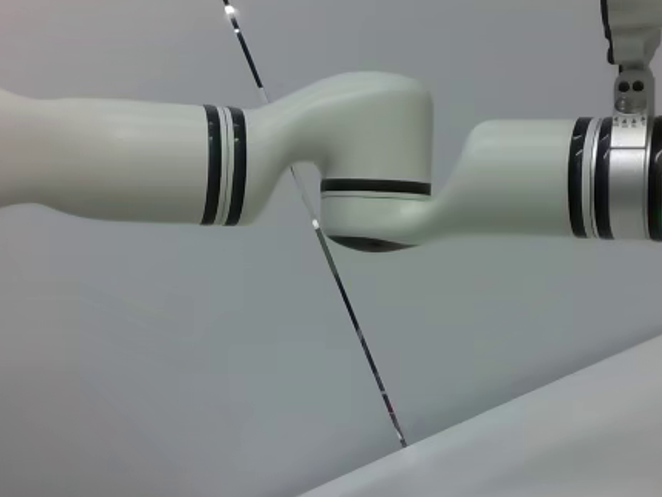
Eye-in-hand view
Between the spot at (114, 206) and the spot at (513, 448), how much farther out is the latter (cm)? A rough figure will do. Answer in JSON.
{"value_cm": 27}

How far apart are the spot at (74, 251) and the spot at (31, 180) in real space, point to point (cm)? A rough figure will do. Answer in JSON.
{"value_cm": 38}

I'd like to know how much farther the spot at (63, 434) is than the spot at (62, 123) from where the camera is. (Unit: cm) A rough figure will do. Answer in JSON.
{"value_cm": 38}

